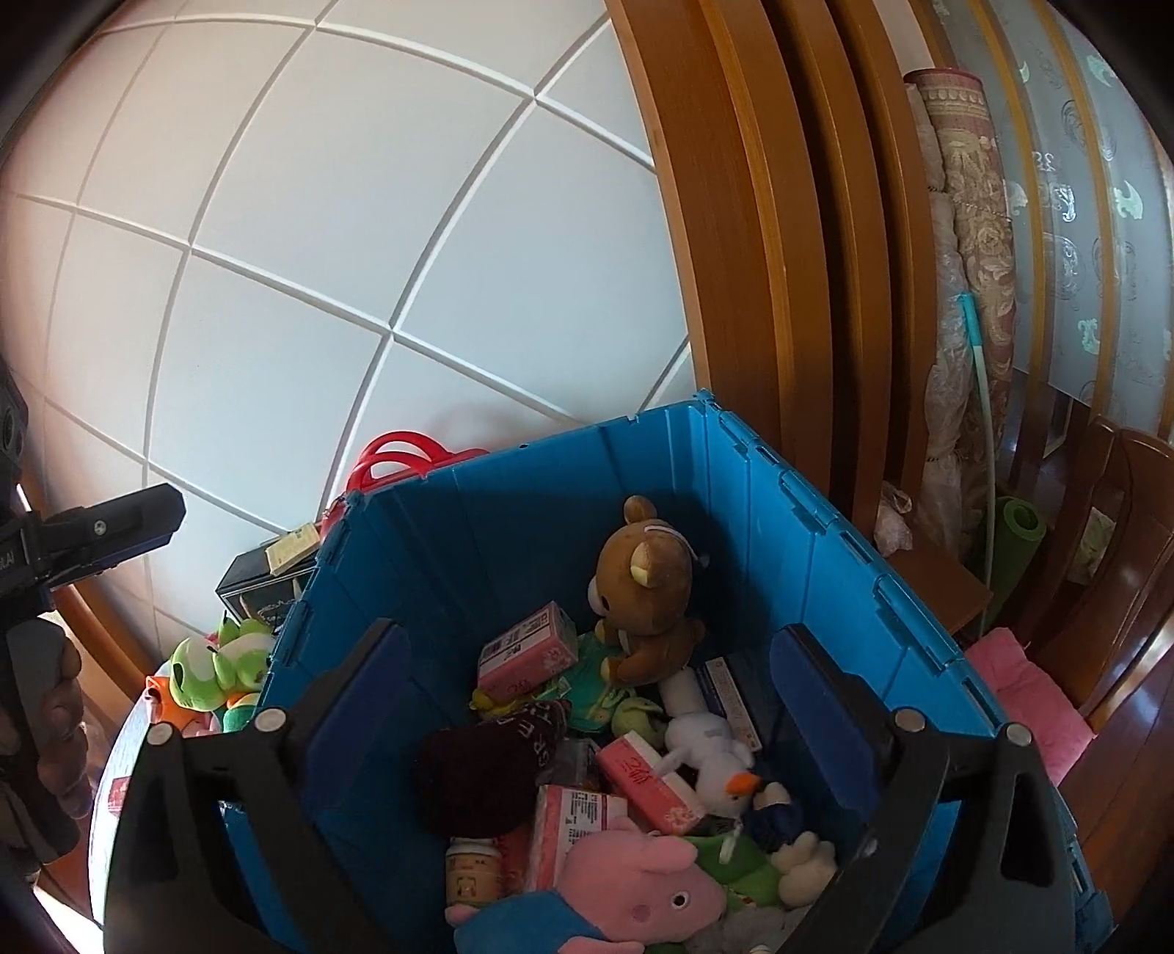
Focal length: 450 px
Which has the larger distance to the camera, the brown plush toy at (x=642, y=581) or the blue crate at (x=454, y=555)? blue crate
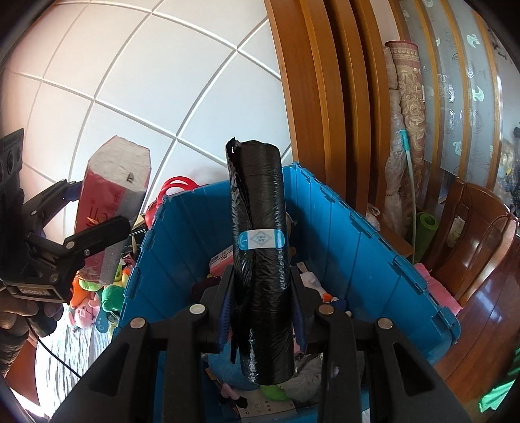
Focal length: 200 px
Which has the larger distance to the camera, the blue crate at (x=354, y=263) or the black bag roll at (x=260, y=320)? blue crate
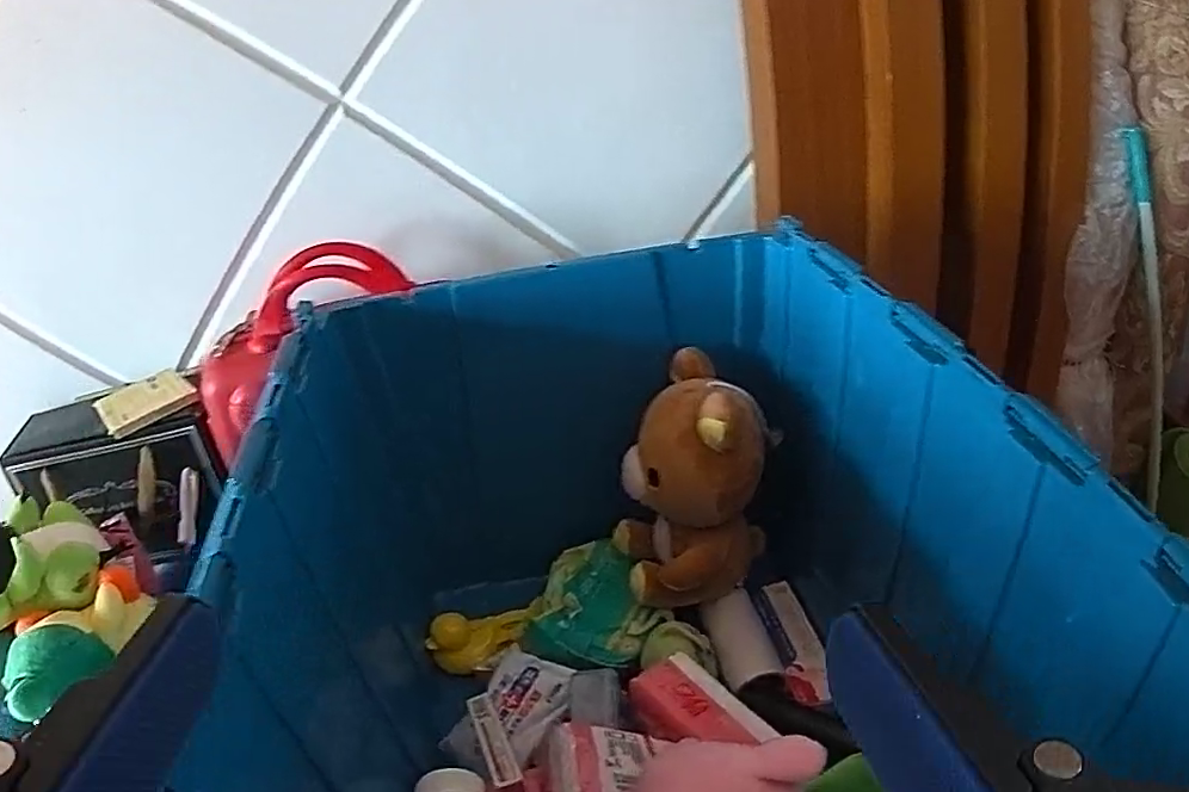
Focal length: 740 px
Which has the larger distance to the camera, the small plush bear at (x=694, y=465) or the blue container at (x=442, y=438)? blue container
